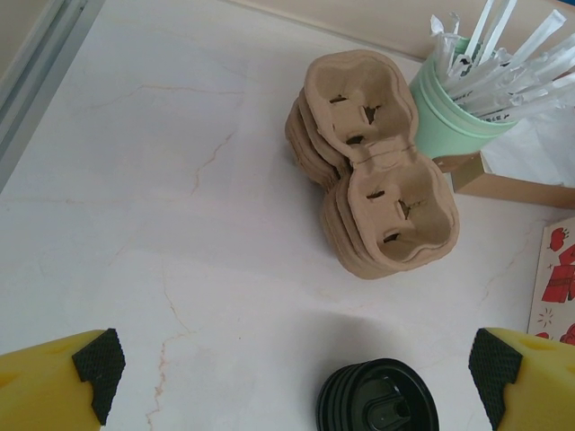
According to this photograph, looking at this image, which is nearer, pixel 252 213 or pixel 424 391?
pixel 424 391

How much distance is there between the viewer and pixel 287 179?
1.399ft

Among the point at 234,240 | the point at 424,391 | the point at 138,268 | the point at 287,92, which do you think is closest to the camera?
the point at 424,391

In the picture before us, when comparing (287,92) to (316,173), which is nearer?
(316,173)

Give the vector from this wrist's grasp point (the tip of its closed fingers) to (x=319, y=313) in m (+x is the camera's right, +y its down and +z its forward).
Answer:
(0.032, 0.070, 0.281)

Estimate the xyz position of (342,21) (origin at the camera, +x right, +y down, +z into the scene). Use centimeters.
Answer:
(8.4, -29.9, 54.1)

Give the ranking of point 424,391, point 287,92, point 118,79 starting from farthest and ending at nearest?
1. point 287,92
2. point 118,79
3. point 424,391

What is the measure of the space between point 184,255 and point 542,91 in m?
0.341

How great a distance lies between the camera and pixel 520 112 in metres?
0.294

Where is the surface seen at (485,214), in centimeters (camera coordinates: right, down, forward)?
(26.6, -0.1, 47.3)

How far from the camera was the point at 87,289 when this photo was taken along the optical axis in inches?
13.18

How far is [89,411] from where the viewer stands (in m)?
0.082

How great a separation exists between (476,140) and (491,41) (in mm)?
98

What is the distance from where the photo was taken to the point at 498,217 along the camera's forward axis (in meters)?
0.476

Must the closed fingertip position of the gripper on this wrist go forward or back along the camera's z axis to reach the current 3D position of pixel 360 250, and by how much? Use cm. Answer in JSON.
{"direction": "forward", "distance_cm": 22.3}

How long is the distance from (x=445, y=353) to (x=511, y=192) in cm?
23.5

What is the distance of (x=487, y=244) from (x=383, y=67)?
269 mm

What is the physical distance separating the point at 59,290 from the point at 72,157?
143 mm

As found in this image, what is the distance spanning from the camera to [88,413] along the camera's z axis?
0.081 meters

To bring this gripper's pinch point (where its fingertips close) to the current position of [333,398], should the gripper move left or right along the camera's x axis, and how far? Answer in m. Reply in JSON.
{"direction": "right", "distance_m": 0.038}

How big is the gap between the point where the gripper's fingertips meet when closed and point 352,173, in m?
0.241

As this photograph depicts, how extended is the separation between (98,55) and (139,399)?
0.396 meters

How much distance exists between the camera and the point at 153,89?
433 millimetres

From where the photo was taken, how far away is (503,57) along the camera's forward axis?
0.261 metres

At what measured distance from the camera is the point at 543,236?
1.569 feet

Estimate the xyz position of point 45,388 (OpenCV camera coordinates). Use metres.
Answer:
(-0.047, 0.034, 0.068)

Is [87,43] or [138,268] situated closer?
[138,268]
